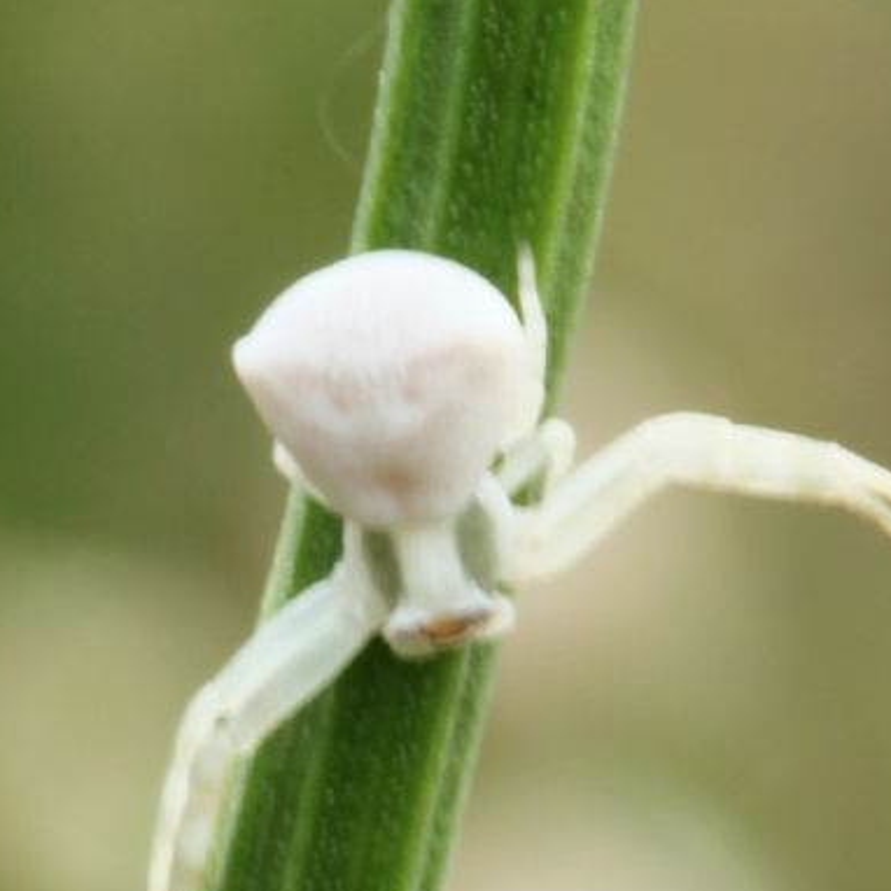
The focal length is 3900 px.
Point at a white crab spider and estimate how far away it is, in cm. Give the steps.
Pixel: (432, 511)
Edges: (162, 791), (726, 418)
Size in the image = √((726 - 162)² + (791 - 418)²) = 676 px
True size ≈ 1.2 cm
Distance = focal length × true size / size in the image = 3900 × 1.2 / 676 = 6.9 cm
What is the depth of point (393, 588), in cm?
7.0
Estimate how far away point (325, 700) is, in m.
0.070
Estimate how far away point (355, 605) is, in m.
0.070
